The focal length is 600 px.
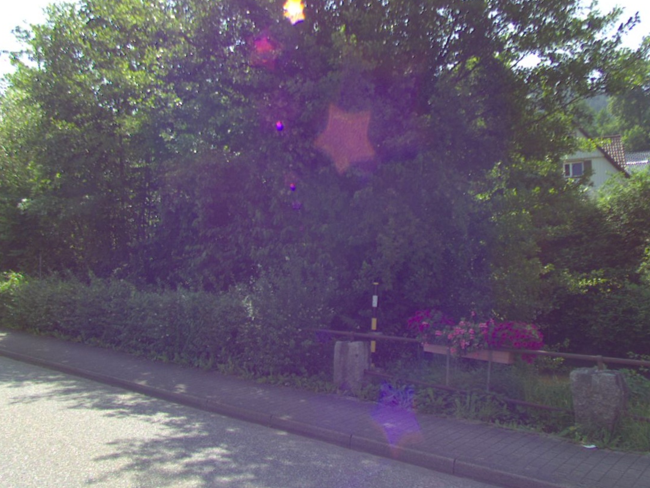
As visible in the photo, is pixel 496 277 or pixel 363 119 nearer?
pixel 496 277

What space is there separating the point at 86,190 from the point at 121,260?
196 cm

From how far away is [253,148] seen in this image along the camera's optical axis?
34.4 ft

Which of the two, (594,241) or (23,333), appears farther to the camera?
(594,241)

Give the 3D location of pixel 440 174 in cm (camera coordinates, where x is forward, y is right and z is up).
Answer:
(891, 170, 100)

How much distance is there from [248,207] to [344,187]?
2.07 m

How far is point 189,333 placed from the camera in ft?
28.4

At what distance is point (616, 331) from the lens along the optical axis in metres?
17.3

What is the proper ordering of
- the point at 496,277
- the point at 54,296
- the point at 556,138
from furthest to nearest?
the point at 54,296 → the point at 556,138 → the point at 496,277

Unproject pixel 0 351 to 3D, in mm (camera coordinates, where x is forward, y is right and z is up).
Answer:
(10183, -5645, -1812)

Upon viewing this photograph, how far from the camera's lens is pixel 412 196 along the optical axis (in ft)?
30.1

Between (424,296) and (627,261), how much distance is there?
13426mm

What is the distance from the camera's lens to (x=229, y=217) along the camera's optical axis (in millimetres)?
13014

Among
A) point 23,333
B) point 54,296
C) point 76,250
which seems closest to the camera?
point 54,296

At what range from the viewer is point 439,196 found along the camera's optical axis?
28.8ft

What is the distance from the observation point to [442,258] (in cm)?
901

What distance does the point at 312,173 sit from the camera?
9202 millimetres

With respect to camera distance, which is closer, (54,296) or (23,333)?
(54,296)

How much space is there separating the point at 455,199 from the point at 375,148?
4.70ft

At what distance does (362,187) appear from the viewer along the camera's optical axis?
9.67 metres

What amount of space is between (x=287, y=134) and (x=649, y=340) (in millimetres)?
14166

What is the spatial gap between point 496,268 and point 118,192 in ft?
26.6

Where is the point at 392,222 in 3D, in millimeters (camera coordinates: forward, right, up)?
(9304, 1032, 332)
